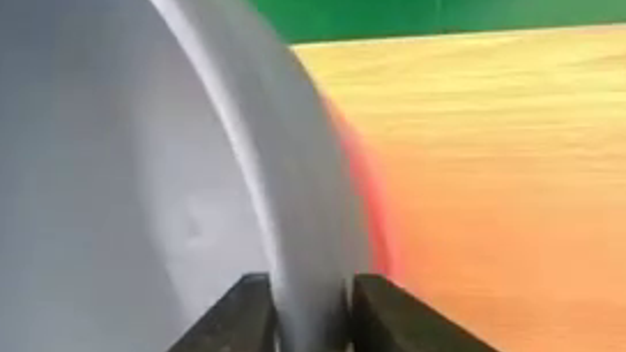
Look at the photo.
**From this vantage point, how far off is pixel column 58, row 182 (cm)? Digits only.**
17.9

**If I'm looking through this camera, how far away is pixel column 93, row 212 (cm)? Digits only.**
18.1

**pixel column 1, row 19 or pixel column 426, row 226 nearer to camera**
pixel column 1, row 19

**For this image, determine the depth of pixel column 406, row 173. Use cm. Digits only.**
24.8

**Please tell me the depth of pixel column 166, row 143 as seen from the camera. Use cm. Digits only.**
17.3

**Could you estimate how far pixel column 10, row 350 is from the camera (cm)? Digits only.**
17.6

